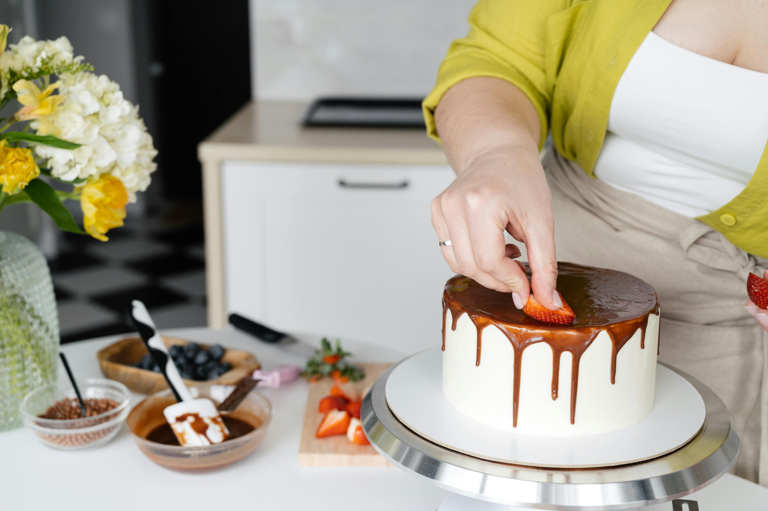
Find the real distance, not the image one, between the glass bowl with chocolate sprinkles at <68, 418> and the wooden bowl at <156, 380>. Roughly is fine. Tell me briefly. Just about 11 cm.
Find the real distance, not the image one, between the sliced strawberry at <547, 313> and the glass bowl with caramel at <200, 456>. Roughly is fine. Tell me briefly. Just about 34 cm.
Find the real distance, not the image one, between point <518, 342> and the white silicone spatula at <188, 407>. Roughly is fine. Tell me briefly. Just about 33 cm.
